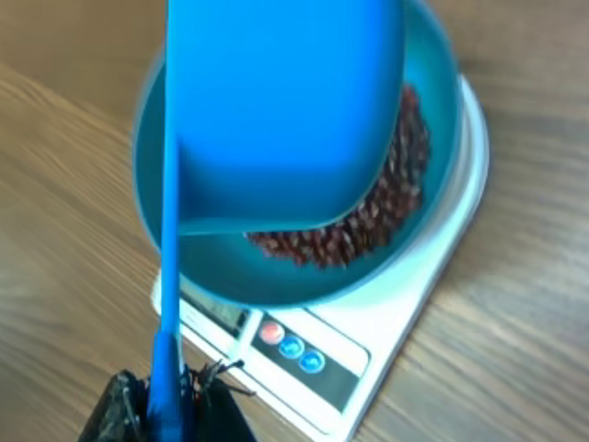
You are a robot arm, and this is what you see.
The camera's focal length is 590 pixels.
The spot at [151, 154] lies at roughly 0.316 m from the camera.
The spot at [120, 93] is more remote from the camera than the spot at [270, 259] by 0.133 m.
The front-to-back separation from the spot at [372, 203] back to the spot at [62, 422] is 0.126 m.
